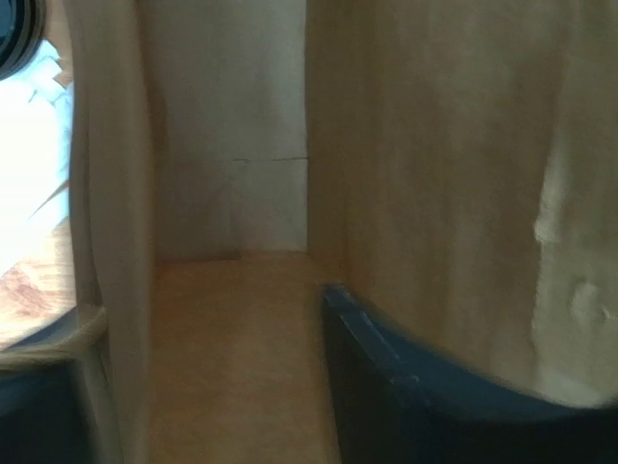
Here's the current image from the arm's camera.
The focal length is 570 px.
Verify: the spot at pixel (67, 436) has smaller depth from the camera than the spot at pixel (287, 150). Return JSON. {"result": true}
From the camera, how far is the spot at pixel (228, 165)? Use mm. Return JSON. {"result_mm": 402}
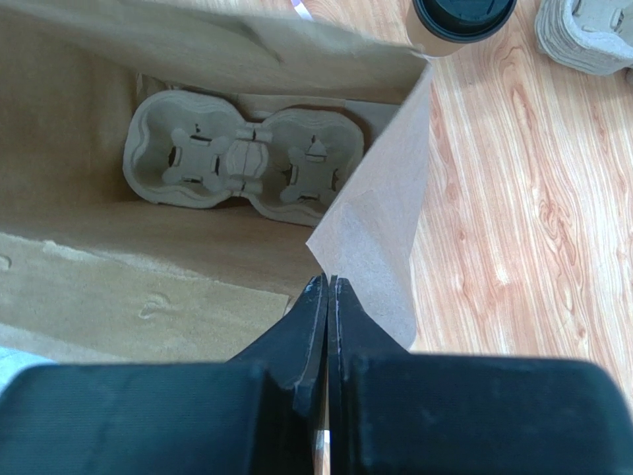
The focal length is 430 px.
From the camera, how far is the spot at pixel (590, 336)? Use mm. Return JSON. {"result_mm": 479}
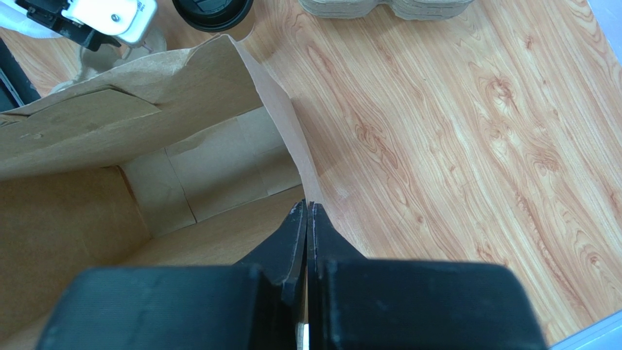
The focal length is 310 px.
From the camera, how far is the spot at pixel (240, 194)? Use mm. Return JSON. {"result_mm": 433}
